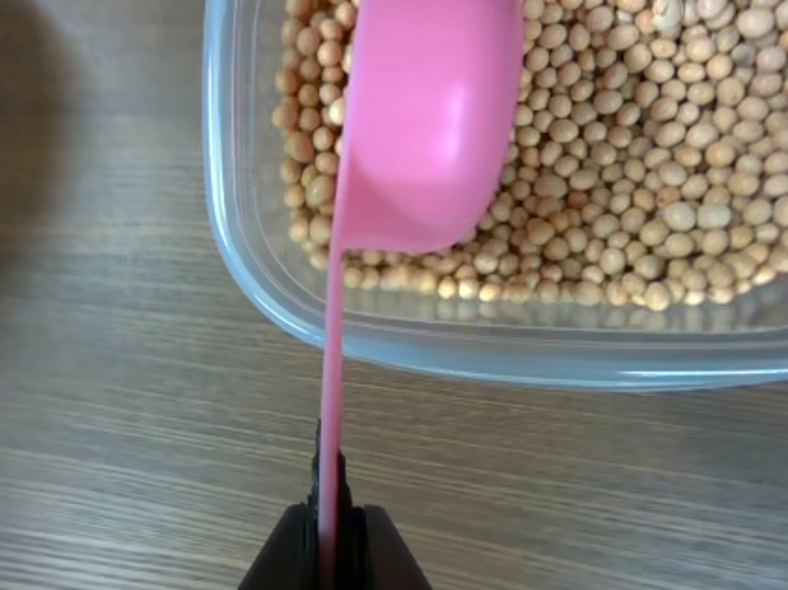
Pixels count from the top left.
left or right the pink scoop at (x=437, y=43):
right
camera depth of the pink scoop at (x=437, y=43):
114 mm
